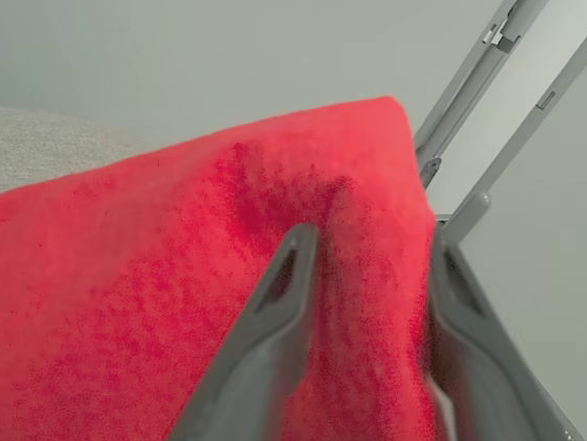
Let me know the depth of the spot at pixel (164, 95). (in cm) Answer: 68.0
Is the camera more than 30 cm away from the spot at pixel (345, 76)? Answer: Yep.
Seen from the camera, which is farther off, the spot at pixel (181, 8) or the spot at pixel (400, 40)? Answer: spot at pixel (400, 40)
What is the distance between the camera and the spot at pixel (215, 17), in cm? Answer: 63.4
Q: distance between the spot at pixel (505, 105) and the spot at pixel (167, 106), in cm? Answer: 48.6
40 cm — is the spot at pixel (505, 105) closer than that to the camera? Answer: Nope.
Depth of the spot at pixel (167, 106) from the viewer, in cm? Answer: 69.0
Length of the straight line joining the spot at pixel (215, 17) and the spot at pixel (400, 40), in cm? Answer: 27.5
